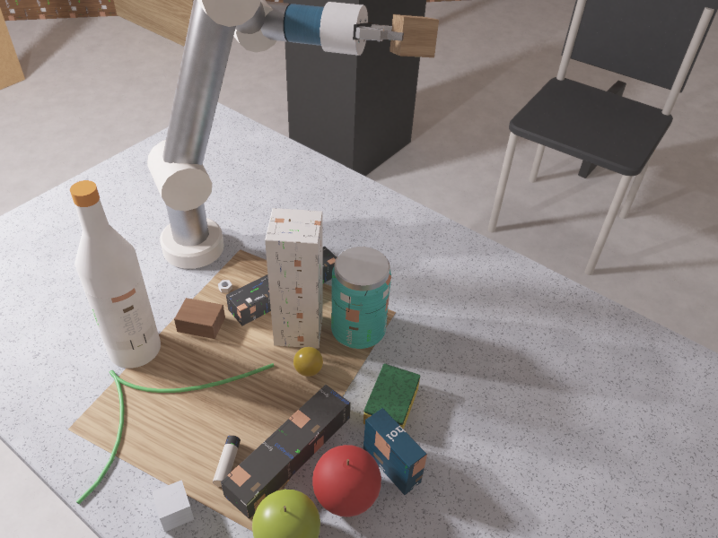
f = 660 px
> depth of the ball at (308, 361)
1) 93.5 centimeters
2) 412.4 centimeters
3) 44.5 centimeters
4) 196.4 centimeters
1)
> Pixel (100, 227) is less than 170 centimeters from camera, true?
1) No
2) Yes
2)
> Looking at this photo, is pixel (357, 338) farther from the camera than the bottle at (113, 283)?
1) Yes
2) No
1)
